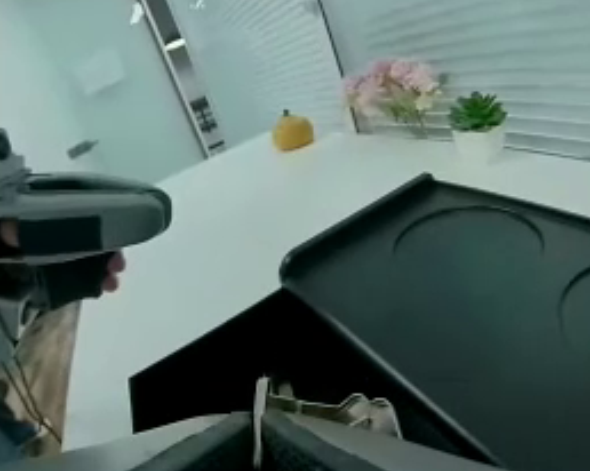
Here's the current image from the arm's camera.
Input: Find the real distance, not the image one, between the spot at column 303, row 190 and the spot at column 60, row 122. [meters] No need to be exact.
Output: Estimated: 2.41m.
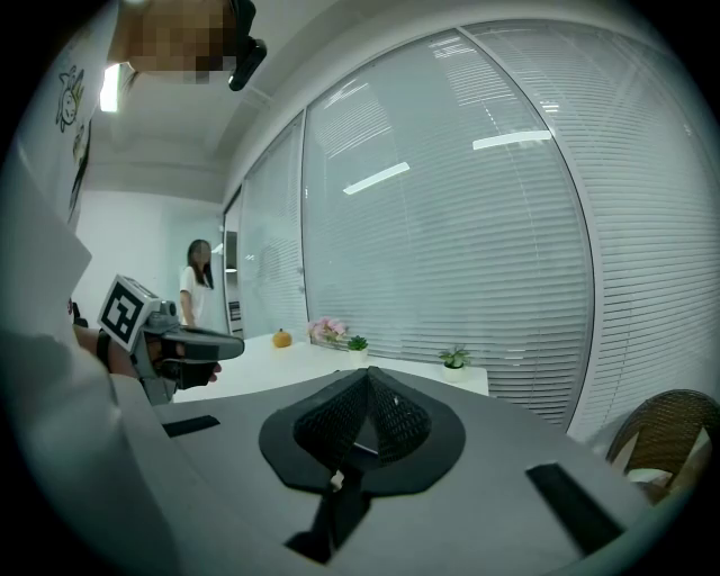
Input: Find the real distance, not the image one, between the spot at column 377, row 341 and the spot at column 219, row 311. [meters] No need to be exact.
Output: Estimated: 2.60m.
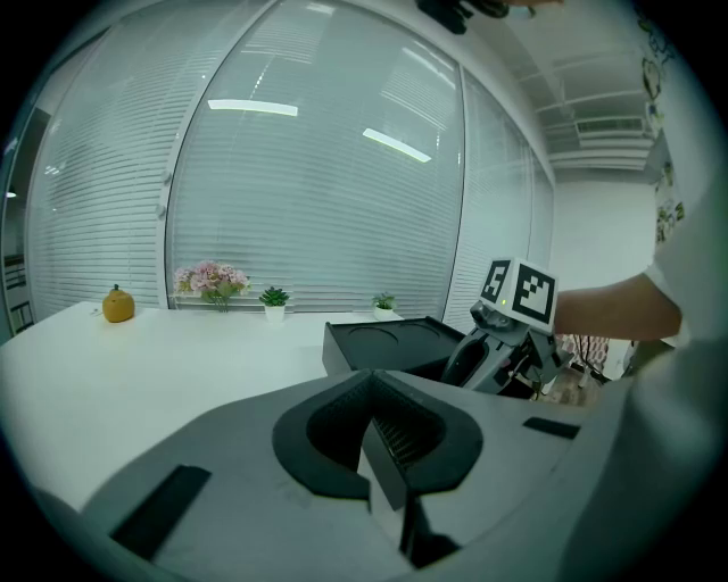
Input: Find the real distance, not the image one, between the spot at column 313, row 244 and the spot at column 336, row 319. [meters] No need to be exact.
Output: Estimated: 0.23m.
